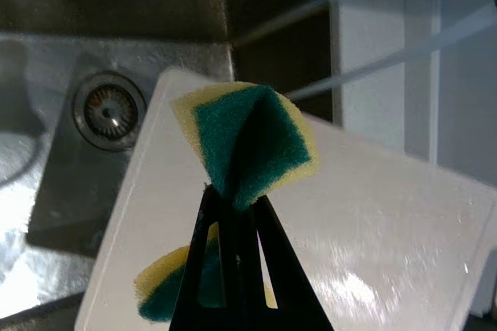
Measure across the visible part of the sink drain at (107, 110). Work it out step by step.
True size ~ 11.4 cm
Opposite edges: (96, 146), (119, 75)
Apparent size = sqrt((119 - 96)**2 + (146 - 75)**2) = 75 px
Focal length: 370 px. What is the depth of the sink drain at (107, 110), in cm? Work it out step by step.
Depth = focal length * true size / apparent size = 370 * 11.4 / 75 = 56.2 cm
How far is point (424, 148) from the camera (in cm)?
59.6
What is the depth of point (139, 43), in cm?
56.8
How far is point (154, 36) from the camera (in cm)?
56.4
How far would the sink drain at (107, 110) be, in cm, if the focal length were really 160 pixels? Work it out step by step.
Depth = focal length * true size / apparent size = 160 * 11.4 / 75 = 24.3 cm
